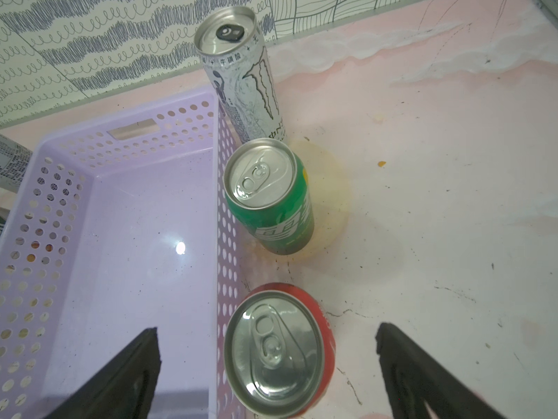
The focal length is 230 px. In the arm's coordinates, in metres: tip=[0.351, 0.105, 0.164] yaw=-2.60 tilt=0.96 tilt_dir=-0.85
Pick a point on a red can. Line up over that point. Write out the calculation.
Red can: pixel (275, 354)
Going straight down, the gripper lands at: (282, 338)
Offset right in the picture ≈ -0.004 m
Offset up in the picture ≈ -0.007 m
Picture right, in the arm's axes = (cos(yaw), sin(yaw)) = (cos(-2.60), sin(-2.60)) = (-0.857, -0.516)
Picture up, in the arm's axes = (-sin(yaw), cos(yaw)) = (0.516, -0.857)
Move = offset right * picture right + offset up * picture up = -0.004 * (-0.857, -0.516) + (-0.007) * (0.516, -0.857) = (0.000, 0.008) m
Goal = tip + move = (0.351, 0.105) + (0.000, 0.008) = (0.351, 0.113) m
Length of the move = sqrt(0.000^2 + 0.008^2) = 0.008 m
Lined up before the move (within 0.02 m)? 0.008 < 0.02, so yes
